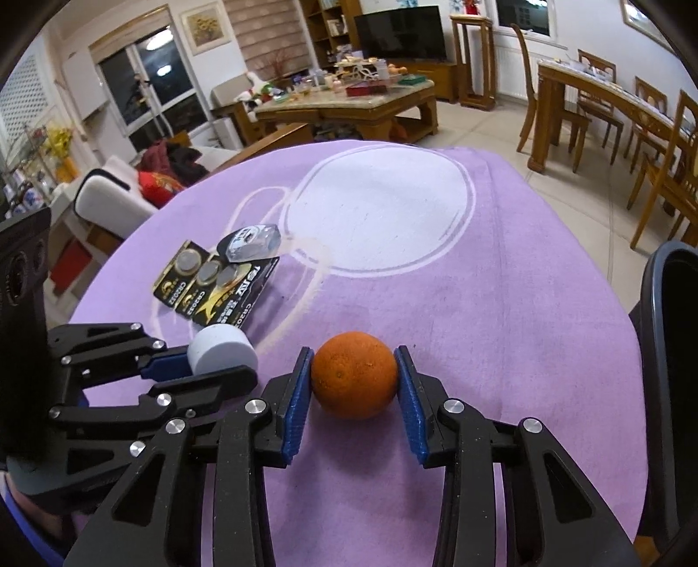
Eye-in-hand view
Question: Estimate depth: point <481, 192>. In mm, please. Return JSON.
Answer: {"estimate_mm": 185}

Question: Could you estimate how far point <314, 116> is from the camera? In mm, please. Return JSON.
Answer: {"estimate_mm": 1538}

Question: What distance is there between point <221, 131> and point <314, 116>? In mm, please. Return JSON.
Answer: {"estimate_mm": 1625}

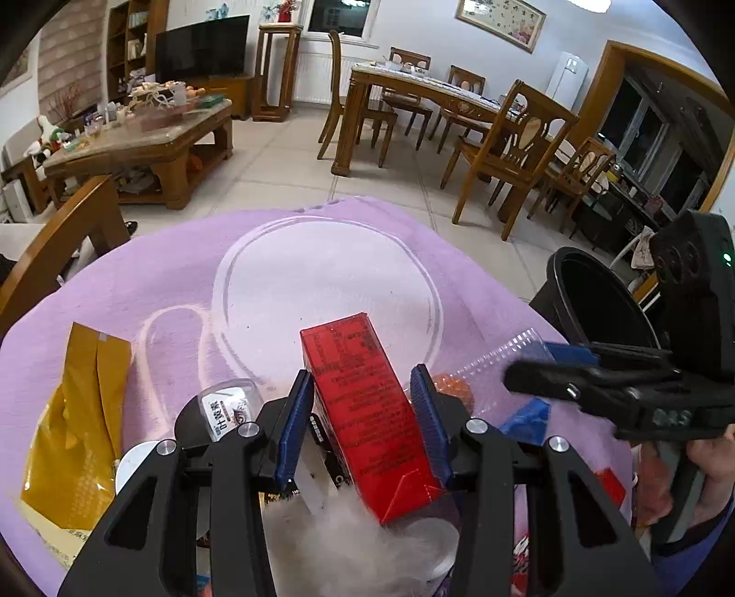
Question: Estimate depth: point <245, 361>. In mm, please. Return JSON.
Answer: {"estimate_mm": 148}

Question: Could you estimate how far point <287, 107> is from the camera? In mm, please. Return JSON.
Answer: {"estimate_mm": 2338}

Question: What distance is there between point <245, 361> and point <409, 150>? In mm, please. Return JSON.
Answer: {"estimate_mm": 2730}

